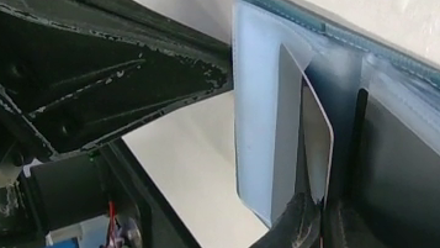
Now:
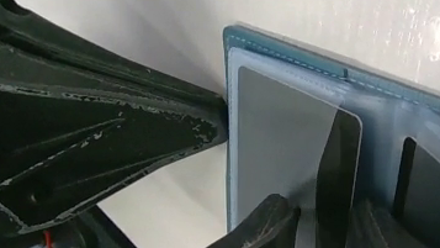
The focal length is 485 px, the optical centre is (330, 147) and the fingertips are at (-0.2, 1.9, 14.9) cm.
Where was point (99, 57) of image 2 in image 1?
[125, 5]
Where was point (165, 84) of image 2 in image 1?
[182, 32]
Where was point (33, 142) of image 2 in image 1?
[67, 78]
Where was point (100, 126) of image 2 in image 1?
[122, 66]
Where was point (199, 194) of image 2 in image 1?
[219, 143]
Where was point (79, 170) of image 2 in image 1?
[105, 108]
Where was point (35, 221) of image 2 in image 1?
[64, 149]
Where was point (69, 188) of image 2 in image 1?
[96, 124]
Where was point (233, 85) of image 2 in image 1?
[237, 36]
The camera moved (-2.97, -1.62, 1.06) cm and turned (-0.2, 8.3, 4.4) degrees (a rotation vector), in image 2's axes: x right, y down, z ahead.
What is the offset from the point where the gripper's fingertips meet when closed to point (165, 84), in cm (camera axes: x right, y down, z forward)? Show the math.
Match in image 1: (182, 32)
Lens distortion: small
Corrected for the turn = (182, 32) rotated by (0.2, -8.3, -4.4) degrees = (92, 39)
Shift in x = 92 - 165 = -73 px
Pixels from centre = 92 - 330 = -238 px
Depth = (focal length · move right - pixels from centre · move ahead) / shift = (485 · (-2.97) - (-238) · 1.06) / (-73) = (-1440.45 - (-252.28)) / (-73) = -1188.17 / (-73) = 16.3 cm
Right of the camera = (x - centre x) · depth / focal length = (165 - 330) · 16.3 / 485 = -5.5 cm
Down from the camera = (y - centre y) · depth / focal length = (84 - 147) · 16.3 / 485 = -2.1 cm
From the fingertips = (right, down, depth) - fingertips = (-5.5, -2.1, 16.3) - (-0.2, 1.9, 14.9) = (-5.3, -4.0, 1.4) cm
Between the fingers? no
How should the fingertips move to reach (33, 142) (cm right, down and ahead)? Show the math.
Match in image 1: (67, 78)
Lens distortion: small
Corrected for the turn = (67, 78) rotated by (0.2, -8.3, -4.4) degrees = (-38, 95)
Shift in x = -38 - 33 = -71 px
Pixels from centre = -38 - 330 = -368 px
Depth = (focal length · move right - pixels from centre · move ahead) / shift = (485 · (-2.97) - (-368) · 1.06) / (-71) = (-1440.45 - (-390.08)) / (-71) = -1050.37 / (-71) = 14.8 cm
Right of the camera = (x - centre x) · depth / focal length = (33 - 330) · 14.8 / 485 = -9.1 cm
Down from the camera = (y - centre y) · depth / focal length = (142 - 147) · 14.8 / 485 = -0.2 cm
From the fingertips = (right, down, depth) - fingertips = (-9.1, -0.2, 14.8) - (-0.2, 1.9, 14.9) = (-8.9, -2.1, -0.1) cm
Between the fingers? no
